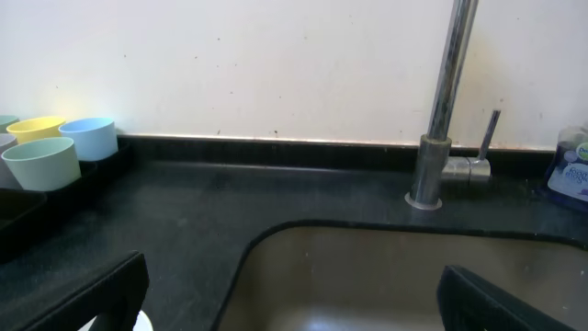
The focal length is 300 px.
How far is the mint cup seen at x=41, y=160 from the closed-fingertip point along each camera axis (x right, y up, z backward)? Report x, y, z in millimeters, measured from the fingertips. [-309, 44, -270]
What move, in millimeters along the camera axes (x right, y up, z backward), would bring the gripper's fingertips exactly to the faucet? [183, 34, -275]
